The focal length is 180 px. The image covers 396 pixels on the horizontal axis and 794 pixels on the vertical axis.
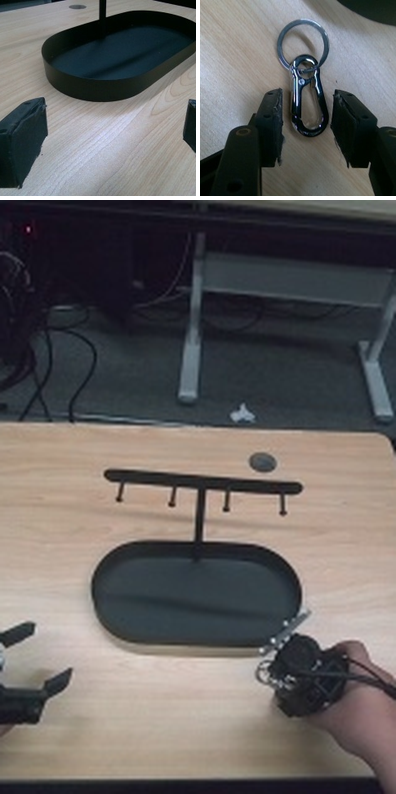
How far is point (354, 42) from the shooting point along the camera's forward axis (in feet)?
0.37

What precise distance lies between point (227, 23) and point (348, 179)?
12.5cm

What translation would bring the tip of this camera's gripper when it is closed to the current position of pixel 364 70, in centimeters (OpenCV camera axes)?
(3.7, -2.4, 0.3)

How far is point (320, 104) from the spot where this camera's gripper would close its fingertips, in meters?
0.02

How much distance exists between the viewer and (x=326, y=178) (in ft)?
0.39

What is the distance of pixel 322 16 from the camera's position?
0.356 ft

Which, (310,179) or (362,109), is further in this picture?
(310,179)

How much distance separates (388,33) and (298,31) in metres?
0.06

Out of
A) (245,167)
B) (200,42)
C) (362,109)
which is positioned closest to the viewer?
(245,167)

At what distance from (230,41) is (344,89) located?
0.07 metres

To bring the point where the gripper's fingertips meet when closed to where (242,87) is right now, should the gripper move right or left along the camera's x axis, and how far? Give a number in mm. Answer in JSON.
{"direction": "left", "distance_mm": 40}

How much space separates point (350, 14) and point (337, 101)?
0.06m

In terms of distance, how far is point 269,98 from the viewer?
8.4cm

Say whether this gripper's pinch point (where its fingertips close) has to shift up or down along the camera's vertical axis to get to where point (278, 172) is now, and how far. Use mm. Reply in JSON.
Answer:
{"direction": "down", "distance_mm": 41}

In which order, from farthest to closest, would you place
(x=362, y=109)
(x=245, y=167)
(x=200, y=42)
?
(x=200, y=42) → (x=362, y=109) → (x=245, y=167)

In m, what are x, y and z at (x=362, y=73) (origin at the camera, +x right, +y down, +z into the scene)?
(0.041, -0.016, 0.116)

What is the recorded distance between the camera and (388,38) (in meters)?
0.12

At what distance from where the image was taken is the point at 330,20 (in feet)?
0.36

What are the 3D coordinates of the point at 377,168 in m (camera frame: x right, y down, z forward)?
(0.028, 0.025, 0.063)

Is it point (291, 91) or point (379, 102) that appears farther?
point (379, 102)

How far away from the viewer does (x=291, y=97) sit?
0.10m

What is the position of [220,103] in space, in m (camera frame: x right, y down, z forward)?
(-0.046, 0.003, 0.105)

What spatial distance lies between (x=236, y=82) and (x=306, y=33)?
0.05 meters

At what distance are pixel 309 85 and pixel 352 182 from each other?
0.246 feet

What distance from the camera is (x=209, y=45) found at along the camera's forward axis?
0.330ft

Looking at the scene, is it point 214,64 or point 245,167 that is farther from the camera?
point 214,64

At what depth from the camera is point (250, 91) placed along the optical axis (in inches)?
4.19
